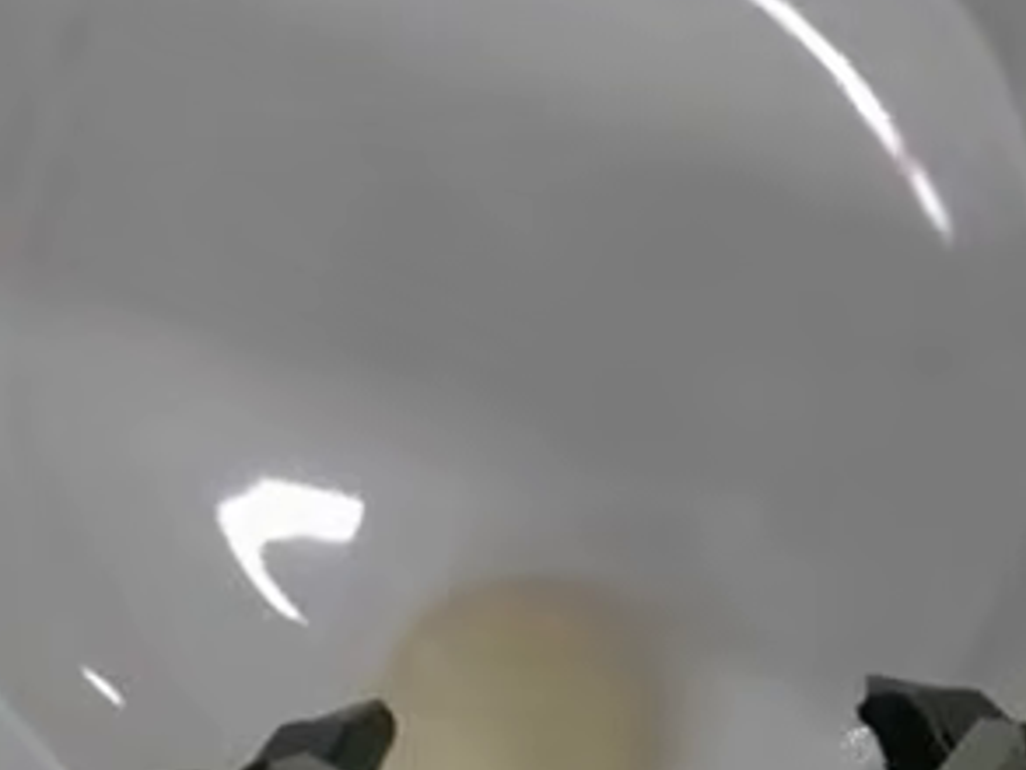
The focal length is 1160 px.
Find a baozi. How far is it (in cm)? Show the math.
Pixel: (534, 687)
Edge pixels: (386, 700), (663, 700)
Span in the image = 663 − 386 = 277 px
Physical span ≈ 7.8 cm
Depth = focal length × physical span ÷ span in the image = 1160 × 7.8 ÷ 277 = 32.7 cm
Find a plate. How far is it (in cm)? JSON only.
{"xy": [460, 239], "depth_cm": 32.1}
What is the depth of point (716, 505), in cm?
33.0
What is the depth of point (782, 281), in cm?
32.5
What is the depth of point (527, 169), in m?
0.320
